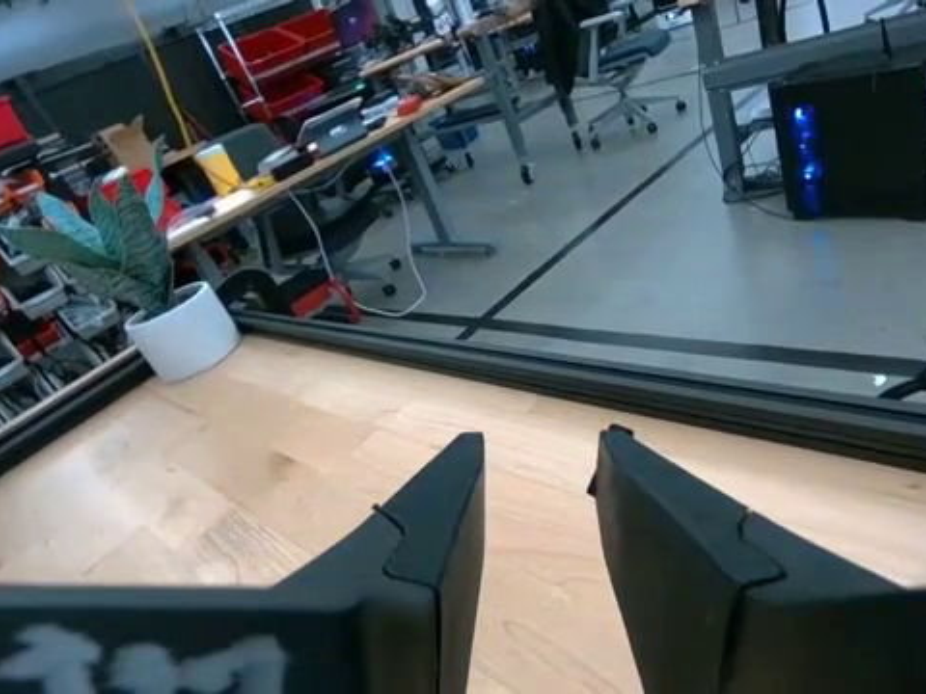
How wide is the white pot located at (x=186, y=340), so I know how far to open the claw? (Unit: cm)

~9.5 cm

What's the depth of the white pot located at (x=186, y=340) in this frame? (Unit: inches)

~25.7 in

